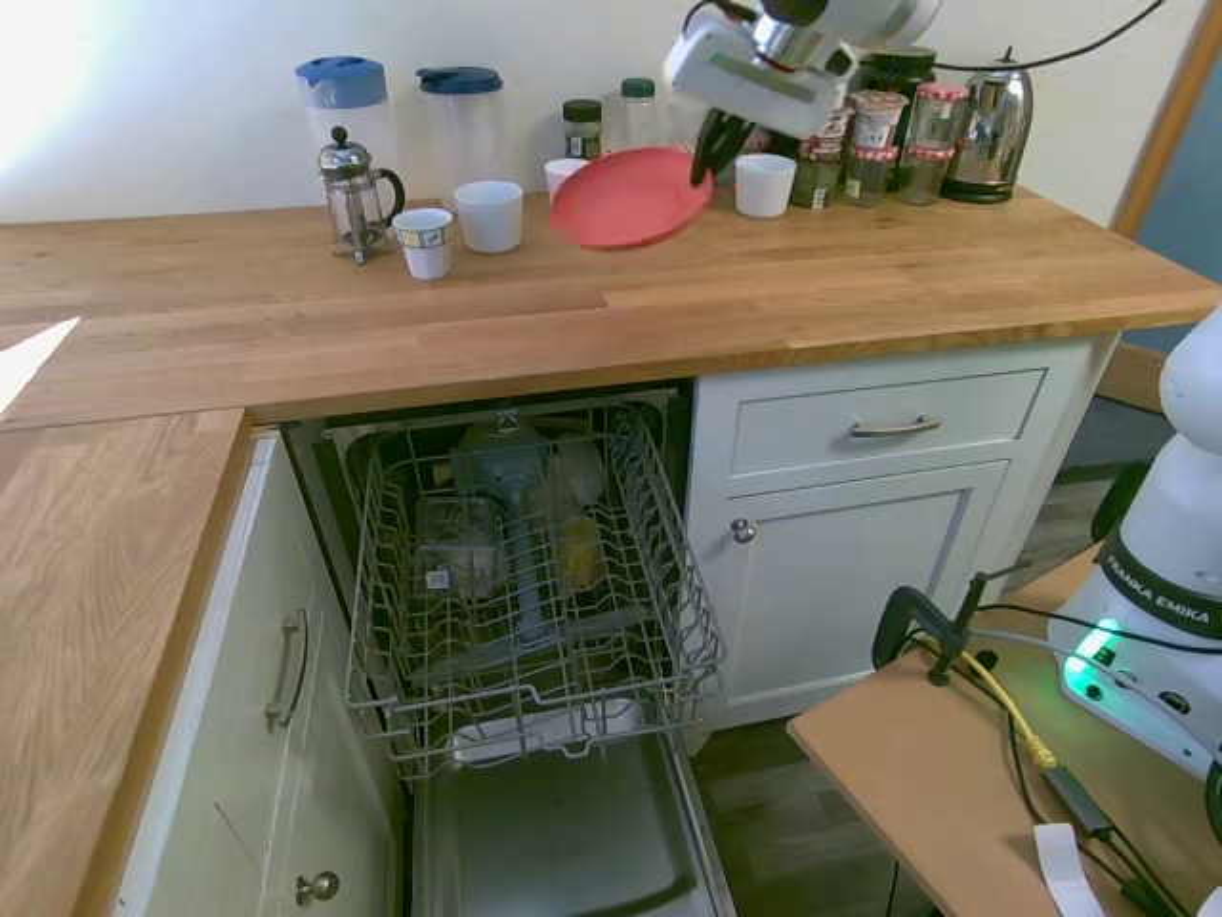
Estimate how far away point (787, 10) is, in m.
0.63
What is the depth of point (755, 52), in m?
0.78
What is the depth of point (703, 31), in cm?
75.3
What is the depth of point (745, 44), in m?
0.77
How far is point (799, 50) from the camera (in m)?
0.76
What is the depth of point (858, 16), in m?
0.64
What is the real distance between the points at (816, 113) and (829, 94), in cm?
2.5
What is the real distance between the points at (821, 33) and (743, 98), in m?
0.16
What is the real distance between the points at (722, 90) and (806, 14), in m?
0.18
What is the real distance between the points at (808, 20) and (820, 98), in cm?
20.4
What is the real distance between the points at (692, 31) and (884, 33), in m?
0.20
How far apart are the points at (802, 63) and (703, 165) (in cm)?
15.4
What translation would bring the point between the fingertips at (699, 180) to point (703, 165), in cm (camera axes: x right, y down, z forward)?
0.1, -0.7, -2.9
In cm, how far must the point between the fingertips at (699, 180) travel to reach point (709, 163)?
3.3
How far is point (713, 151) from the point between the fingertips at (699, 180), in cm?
4.7
